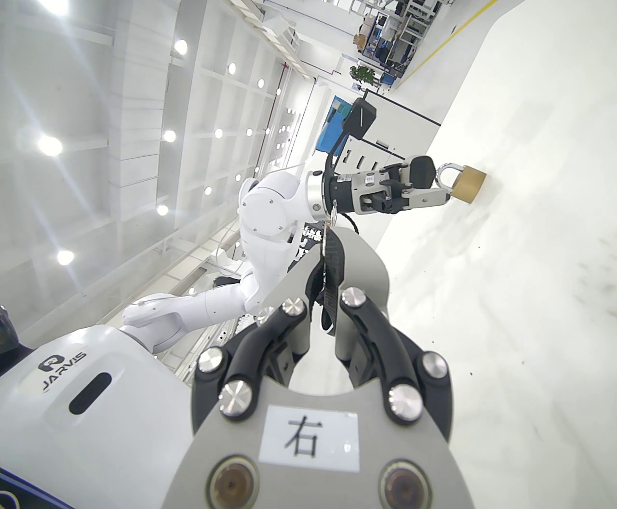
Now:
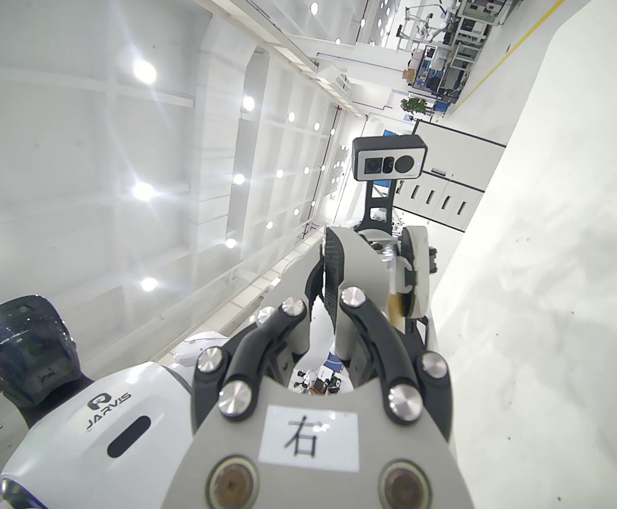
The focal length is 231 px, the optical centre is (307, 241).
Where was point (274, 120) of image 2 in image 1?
[211, 70]
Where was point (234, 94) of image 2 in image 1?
[163, 34]
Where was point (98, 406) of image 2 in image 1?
[51, 367]
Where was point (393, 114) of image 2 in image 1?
[342, 81]
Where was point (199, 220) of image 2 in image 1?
[123, 181]
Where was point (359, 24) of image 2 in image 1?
out of view
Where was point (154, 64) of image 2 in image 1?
out of view
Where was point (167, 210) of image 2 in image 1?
[83, 169]
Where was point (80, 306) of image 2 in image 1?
out of view
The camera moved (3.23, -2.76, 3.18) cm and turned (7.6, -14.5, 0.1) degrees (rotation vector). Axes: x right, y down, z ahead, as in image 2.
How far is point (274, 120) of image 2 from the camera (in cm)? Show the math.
Same point in image 1: (211, 70)
Lens distortion: too large to triangulate
Depth ≈ 441.4 cm
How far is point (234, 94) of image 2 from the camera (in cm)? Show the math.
Same point in image 1: (163, 34)
Lens distortion: too large to triangulate
Depth ≈ 338.0 cm
